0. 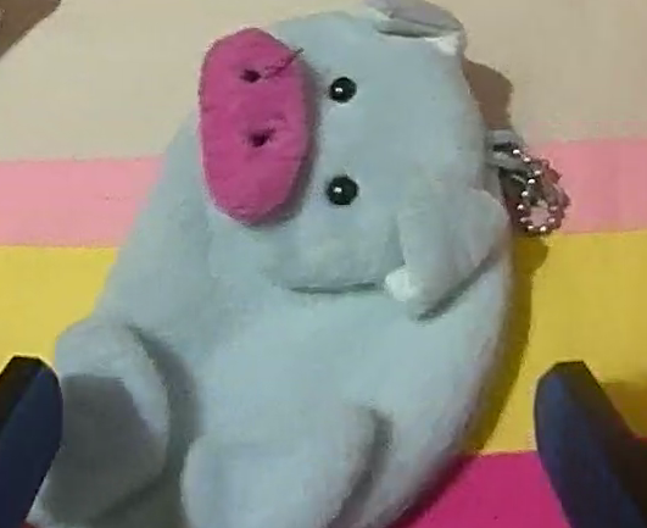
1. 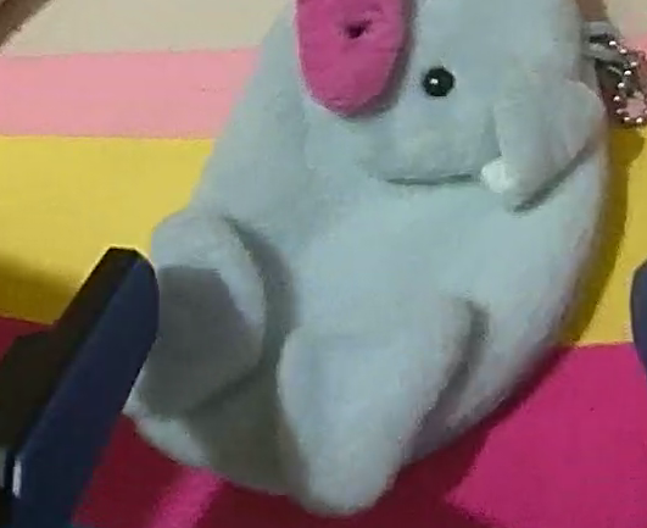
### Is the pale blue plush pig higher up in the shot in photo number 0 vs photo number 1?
no

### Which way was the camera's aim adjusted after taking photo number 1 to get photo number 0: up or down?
up

